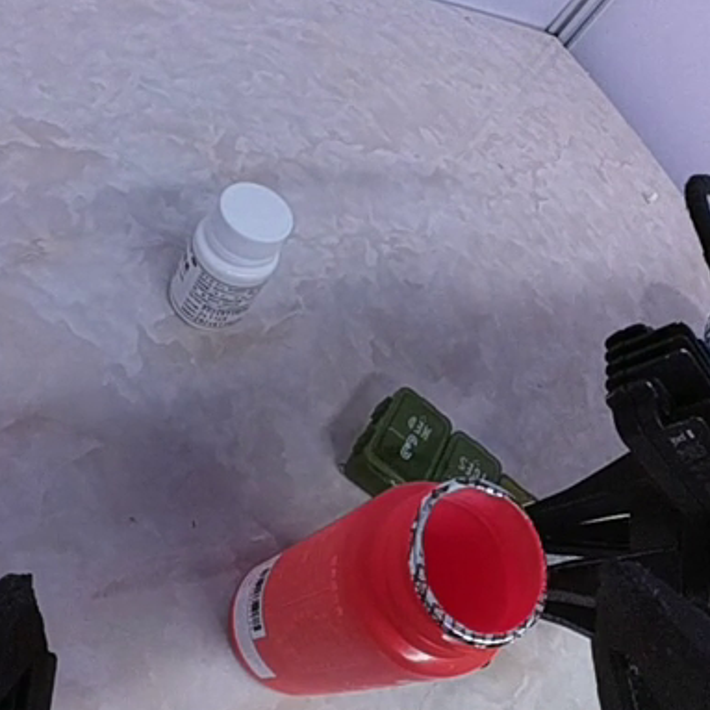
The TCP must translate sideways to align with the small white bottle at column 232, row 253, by 3 centimetres left.
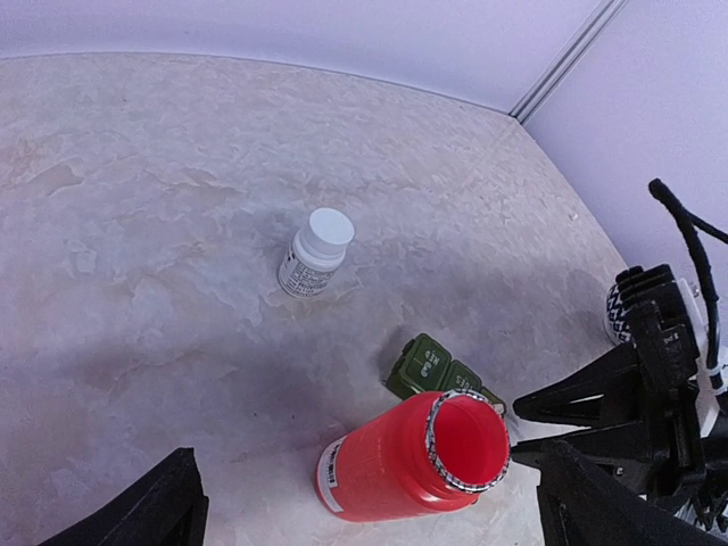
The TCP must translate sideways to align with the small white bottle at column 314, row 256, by 3 centimetres left.
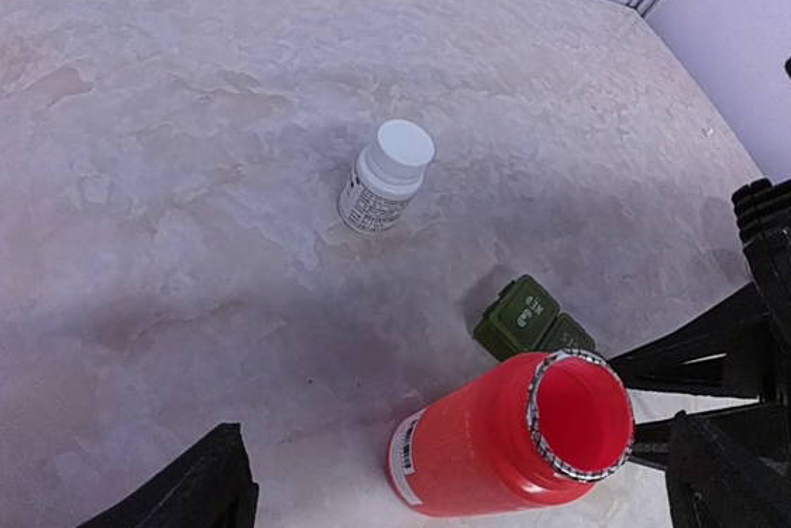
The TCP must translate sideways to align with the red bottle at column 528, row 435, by 2 centimetres right.
